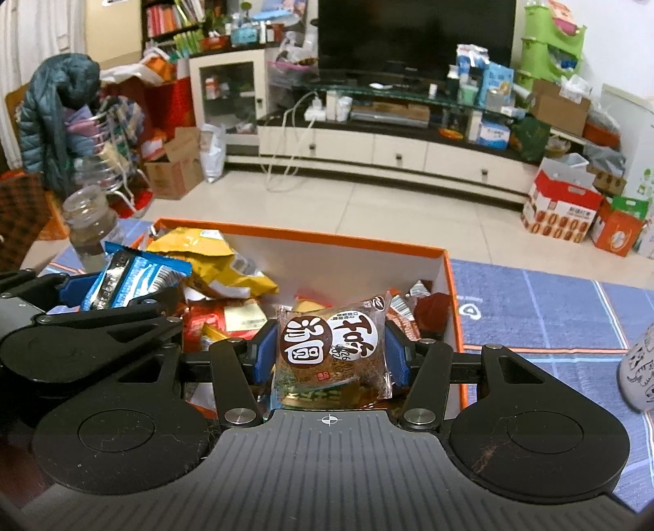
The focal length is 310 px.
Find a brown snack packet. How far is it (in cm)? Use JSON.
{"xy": [328, 347], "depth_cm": 11.2}
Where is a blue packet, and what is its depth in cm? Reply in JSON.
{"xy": [133, 273], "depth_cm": 15.7}
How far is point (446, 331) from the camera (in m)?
0.200
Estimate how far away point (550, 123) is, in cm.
108.0
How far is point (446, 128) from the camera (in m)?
1.278
